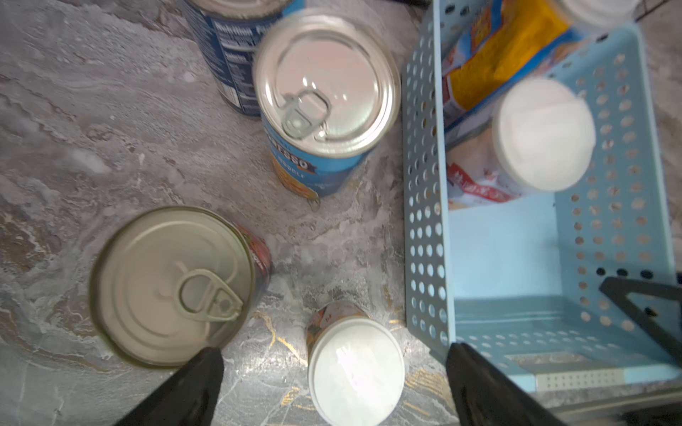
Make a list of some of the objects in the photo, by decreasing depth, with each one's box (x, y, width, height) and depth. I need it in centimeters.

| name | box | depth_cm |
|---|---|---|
| light blue plastic basket | [402, 0, 278, 392] | 26.3 |
| white lidded container | [307, 301, 98, 125] | 15.3 |
| blue tin can | [179, 0, 126, 116] | 14.3 |
| blue tin can | [254, 11, 147, 188] | 13.9 |
| white lidded container | [446, 77, 150, 132] | 13.7 |
| large metal can | [90, 206, 180, 161] | 11.7 |

